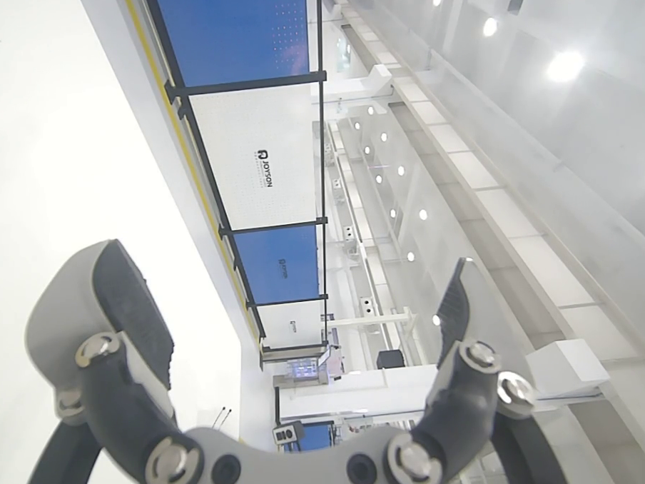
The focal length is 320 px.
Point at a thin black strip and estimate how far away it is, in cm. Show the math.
Position in the image: (247, 86)
Opposite edges: (169, 93), (326, 75)
Size in pixels = sqrt((326 - 169)^2 + (93 - 75)^2) = 158 px
True size ≈ 101.5 cm
Distance = focal length * true size / size in pixels = 320 * 101.5 / 158 = 205.6 cm
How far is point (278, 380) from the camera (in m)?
4.402
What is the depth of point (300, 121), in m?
2.185
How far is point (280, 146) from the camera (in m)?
2.304
